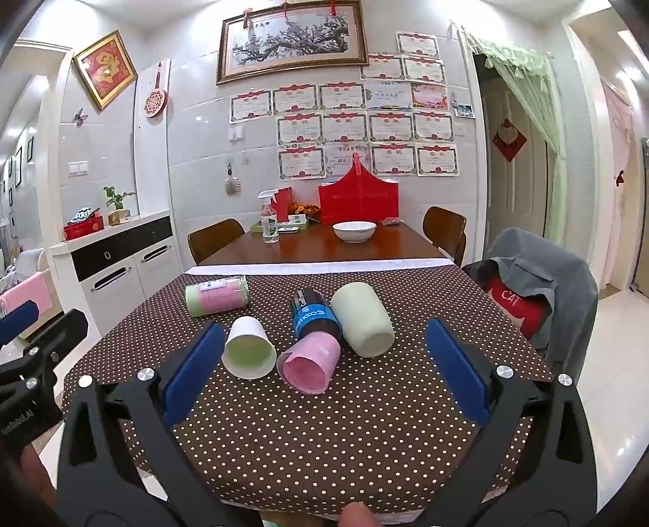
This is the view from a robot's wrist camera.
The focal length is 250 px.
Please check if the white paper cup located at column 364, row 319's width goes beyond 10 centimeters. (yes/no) No.
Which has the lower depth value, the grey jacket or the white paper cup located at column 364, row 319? The white paper cup.
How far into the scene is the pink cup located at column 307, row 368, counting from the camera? 29 centimeters.
